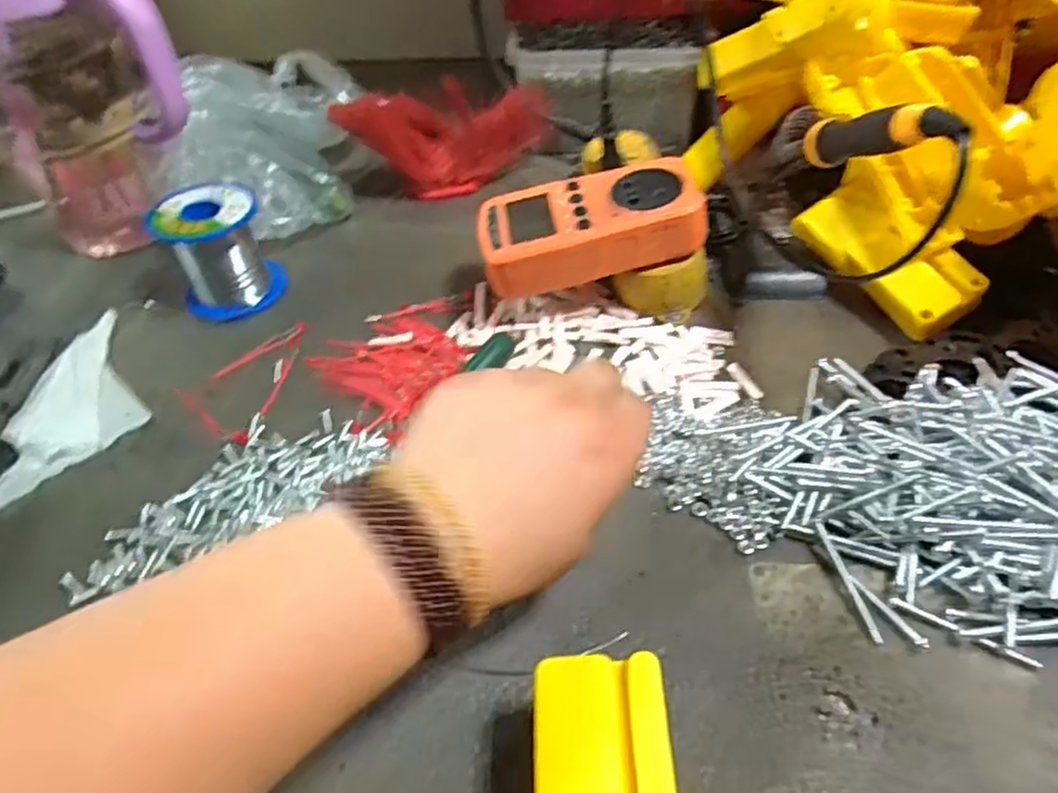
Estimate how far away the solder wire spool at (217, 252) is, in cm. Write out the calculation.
Endpoints: (191, 186), (243, 318)
Actual size: about 9.2 cm
Size in pixels = sqrt((243 - 191)^2 + (318 - 186)^2) = 142 px
Focal length: about 660 px
Distance from the camera = focal length * actual size / size in pixels = 660 * 9.2 / 142 = 42.8 cm
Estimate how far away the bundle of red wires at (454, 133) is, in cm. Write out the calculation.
Endpoints: (354, 137), (543, 96)
Actual size: about 15.3 cm
Size in pixels = sqrt((543 - 354)^2 + (137 - 96)^2) = 193 px
Distance from the camera = focal length * actual size / size in pixels = 660 * 15.3 / 193 = 52.3 cm
